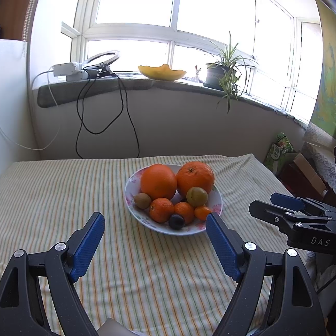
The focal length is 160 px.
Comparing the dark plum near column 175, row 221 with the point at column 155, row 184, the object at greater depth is the point at column 155, row 184.
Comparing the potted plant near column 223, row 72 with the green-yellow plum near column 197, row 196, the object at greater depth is the potted plant.
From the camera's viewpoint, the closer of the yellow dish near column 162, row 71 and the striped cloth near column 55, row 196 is the striped cloth.
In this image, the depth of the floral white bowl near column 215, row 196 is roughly 29.0 cm.
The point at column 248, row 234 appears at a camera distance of 25.0 cm.
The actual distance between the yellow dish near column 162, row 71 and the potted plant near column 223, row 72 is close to 22.9 cm.
